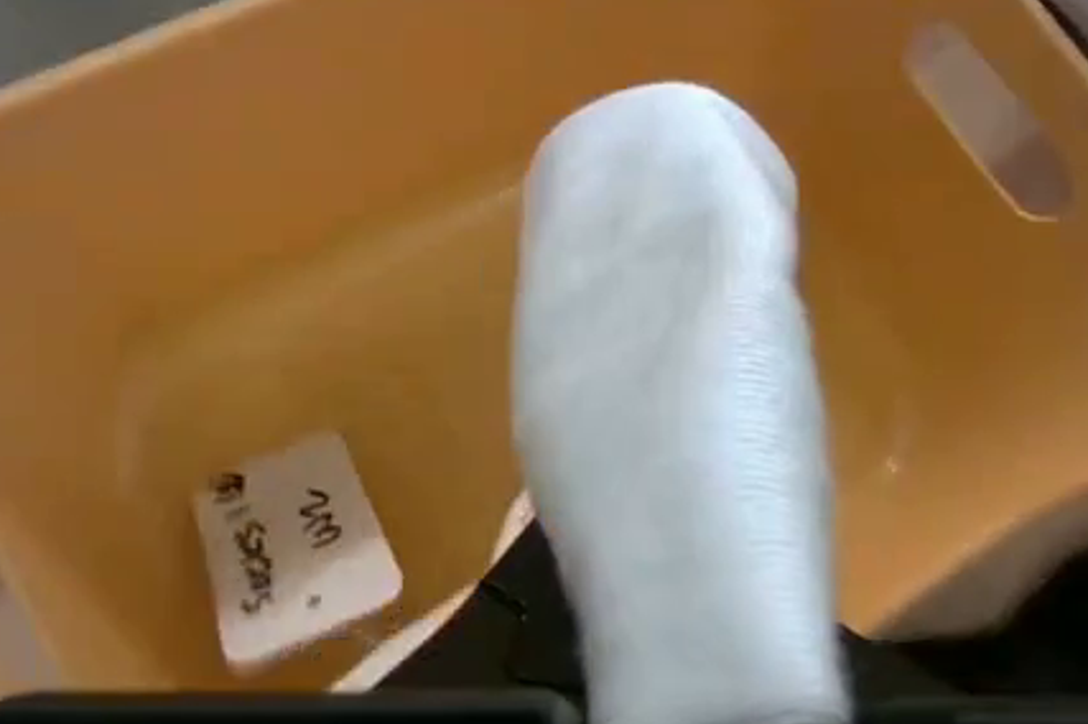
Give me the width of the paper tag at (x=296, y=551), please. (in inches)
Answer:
1.5
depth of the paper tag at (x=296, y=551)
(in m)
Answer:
0.182
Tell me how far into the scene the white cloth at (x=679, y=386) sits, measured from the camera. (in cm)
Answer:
7.4
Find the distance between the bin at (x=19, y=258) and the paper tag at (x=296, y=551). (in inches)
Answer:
3.2
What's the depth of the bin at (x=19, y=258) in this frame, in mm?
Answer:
134
